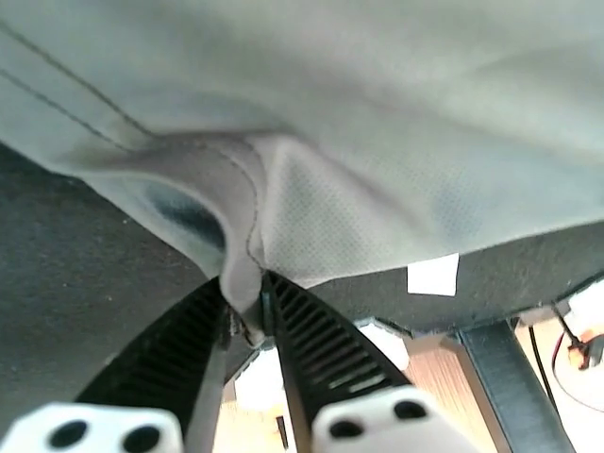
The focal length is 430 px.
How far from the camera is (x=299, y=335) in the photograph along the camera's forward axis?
0.099m

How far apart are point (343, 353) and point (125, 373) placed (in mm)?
45

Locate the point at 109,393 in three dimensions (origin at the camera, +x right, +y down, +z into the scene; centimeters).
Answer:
(-3.3, 3.1, 7.8)

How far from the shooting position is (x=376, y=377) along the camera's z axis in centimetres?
8.6

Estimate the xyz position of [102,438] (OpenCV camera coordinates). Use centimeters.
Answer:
(-3.0, 3.5, 6.8)

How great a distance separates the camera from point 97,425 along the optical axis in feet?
0.231

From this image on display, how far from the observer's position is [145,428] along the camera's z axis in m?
0.071

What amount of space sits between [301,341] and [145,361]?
0.033m

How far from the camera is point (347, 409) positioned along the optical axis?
0.077 m

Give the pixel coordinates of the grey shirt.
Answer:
[377,142]

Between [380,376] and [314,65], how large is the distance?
0.074 meters

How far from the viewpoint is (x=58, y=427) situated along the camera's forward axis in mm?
70

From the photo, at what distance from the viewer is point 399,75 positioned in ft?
0.373

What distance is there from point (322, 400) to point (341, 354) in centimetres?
1.3

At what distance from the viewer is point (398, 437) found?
71 mm
